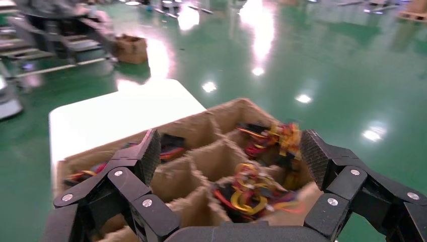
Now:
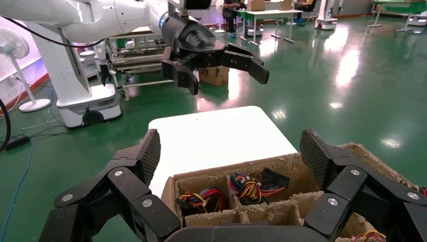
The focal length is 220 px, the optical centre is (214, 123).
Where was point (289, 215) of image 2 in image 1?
[188, 171]
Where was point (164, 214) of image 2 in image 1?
on the gripper
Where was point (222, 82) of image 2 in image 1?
[142, 60]
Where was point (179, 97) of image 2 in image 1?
[94, 80]
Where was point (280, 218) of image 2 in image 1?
[180, 175]
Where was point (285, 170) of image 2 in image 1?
[183, 132]
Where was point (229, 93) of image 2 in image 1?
[150, 70]
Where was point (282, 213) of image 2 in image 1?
[181, 170]
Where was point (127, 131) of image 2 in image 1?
[36, 127]
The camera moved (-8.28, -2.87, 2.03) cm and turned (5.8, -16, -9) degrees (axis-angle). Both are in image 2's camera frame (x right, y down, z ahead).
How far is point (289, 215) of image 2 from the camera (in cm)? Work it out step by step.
Match in image 1: (188, 171)
Lens distortion: small
Corrected for the turn = (188, 171) rotated by (-5.8, 16, 9) degrees = (241, 195)
Disparity in x = 241 - 289 = -48 px
Pixels from centre = 241 - 214 = 27 px
Depth = (focal length * move right - pixels from centre * move ahead) / disparity = (220 * (-8.28) - 27 * 2.03) / (-48) = (-1821.6 - 54.81) / (-48) = -1876.41 / (-48) = 39.1 cm
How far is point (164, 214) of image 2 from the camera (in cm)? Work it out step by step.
Match in image 1: it moves with the camera, so can't triangulate
Depth by eye ~ 7.6 cm
